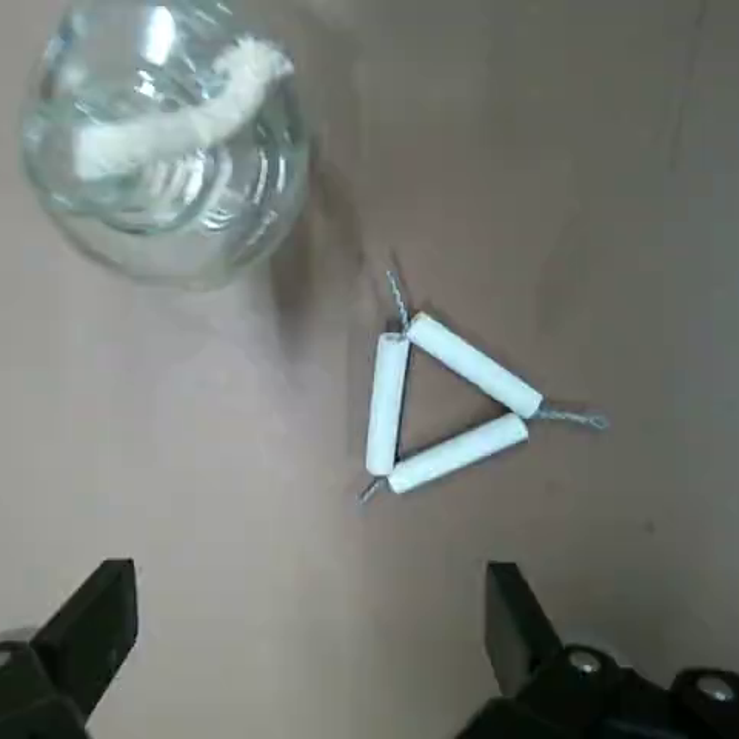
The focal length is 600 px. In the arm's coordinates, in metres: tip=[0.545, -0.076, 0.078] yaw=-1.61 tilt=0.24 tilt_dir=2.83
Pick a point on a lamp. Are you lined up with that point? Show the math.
Lamp: pixel (167, 154)
Going straight down, the gripper lands at: (341, 432)
Gap right in the picture ~ -0.027 m
Gap up in the picture ~ 0.102 m
Picture right, in the arm's axes = (cos(yaw), sin(yaw)) = (cos(-1.61), sin(-1.61)) = (-0.039, -0.999)
Picture up, in the arm's axes = (-sin(yaw), cos(yaw)) = (0.999, -0.039)
Move = gap right * picture right + gap up * picture up = -0.027 * (-0.039, -0.999) + 0.102 * (0.999, -0.039) = (0.103, 0.023) m
New position = tip + move = (0.545, -0.076) + (0.103, 0.023) = (0.648, -0.053) m
Length of the move = sqrt(0.103**2 + 0.023**2) = 0.106 m
Lined up (within 0.02 m)? 0.106 >= 0.02, so no
